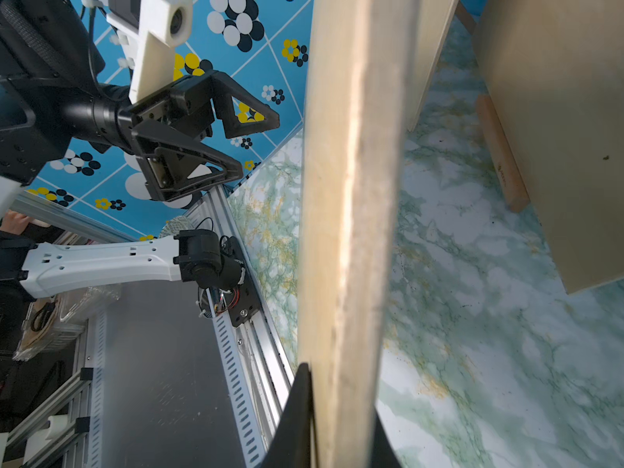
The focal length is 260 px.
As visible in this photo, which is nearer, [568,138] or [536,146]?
[568,138]

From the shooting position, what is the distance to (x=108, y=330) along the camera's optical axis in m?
0.705

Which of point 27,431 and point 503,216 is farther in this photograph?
point 27,431

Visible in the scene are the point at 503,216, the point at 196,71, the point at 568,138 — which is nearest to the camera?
the point at 568,138

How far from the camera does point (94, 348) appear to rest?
700mm

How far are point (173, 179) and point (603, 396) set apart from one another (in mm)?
478

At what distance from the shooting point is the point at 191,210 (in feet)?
2.428

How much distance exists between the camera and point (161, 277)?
17.87 inches

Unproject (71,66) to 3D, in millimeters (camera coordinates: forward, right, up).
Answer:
(230, -207, 135)

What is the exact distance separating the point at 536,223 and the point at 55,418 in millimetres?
1012

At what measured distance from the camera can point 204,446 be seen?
453 millimetres

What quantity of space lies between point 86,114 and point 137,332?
556mm

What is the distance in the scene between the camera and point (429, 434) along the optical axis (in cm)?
32.2

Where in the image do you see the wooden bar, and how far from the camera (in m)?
(501, 154), 0.375 m

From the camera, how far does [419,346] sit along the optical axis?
363 millimetres

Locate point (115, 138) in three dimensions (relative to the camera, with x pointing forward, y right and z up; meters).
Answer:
(0.257, -0.189, 0.086)

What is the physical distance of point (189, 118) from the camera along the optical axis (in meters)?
0.265

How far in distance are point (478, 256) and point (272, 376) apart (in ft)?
1.207
